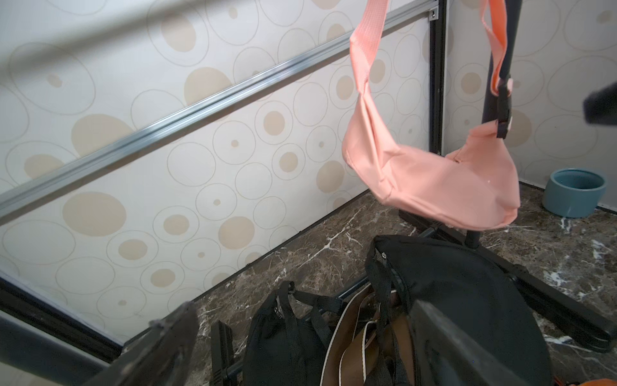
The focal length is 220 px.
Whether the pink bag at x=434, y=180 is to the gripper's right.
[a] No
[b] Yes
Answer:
b
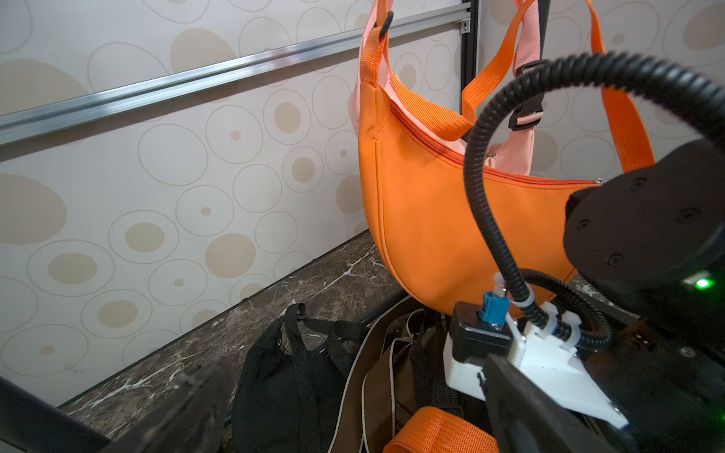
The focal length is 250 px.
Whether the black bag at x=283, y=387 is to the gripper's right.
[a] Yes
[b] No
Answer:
b
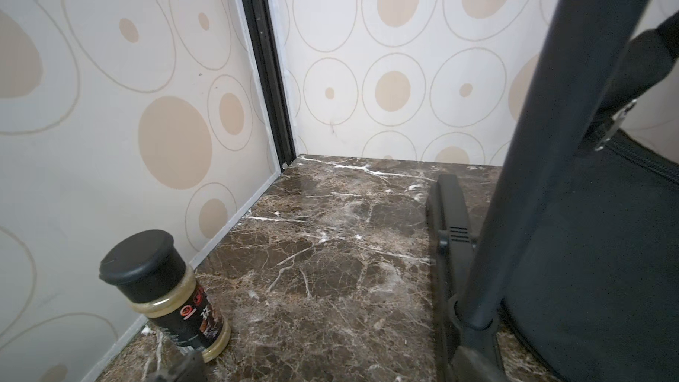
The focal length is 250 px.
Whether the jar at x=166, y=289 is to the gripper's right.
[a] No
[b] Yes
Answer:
a
